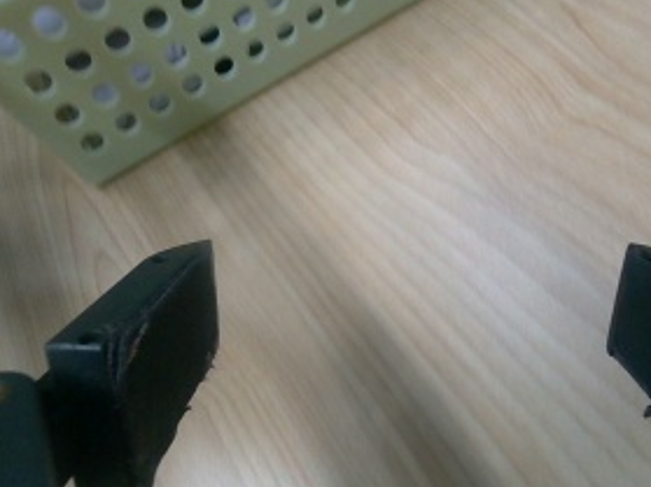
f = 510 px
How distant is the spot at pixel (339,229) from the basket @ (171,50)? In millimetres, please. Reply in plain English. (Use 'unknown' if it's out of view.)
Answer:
93 mm
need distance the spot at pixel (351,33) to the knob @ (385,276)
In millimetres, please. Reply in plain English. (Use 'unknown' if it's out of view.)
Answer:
unknown
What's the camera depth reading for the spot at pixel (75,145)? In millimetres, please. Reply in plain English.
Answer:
It's about 201 mm away.
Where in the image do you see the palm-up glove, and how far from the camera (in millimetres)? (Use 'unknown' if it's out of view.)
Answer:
unknown
